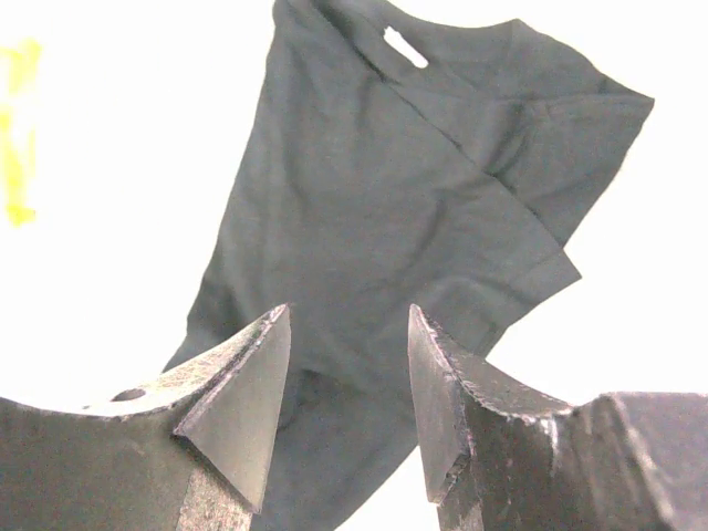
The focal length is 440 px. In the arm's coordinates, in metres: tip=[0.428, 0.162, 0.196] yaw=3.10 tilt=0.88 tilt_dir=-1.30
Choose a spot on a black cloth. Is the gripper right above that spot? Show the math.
Black cloth: pixel (396, 185)
Spot straight below the gripper: (444, 276)
Offset right in the picture ≈ -0.036 m
Offset up in the picture ≈ 0.068 m
Picture right, in the arm's axes = (cos(yaw), sin(yaw)) = (cos(3.10), sin(3.10)) = (-0.999, 0.042)
Picture up, in the arm's axes = (-sin(yaw), cos(yaw)) = (-0.042, -0.999)
Move = offset right × picture right + offset up × picture up = -0.036 × (-0.999, 0.042) + 0.068 × (-0.042, -0.999) = (0.033, -0.069) m
Target = tip + move = (0.428, 0.162) + (0.033, -0.069) = (0.461, 0.093) m
Length of the move = √(0.033² + (-0.069)²) = 0.076 m
Lined up (within 0.02 m)? 0.076 ≥ 0.02, so no
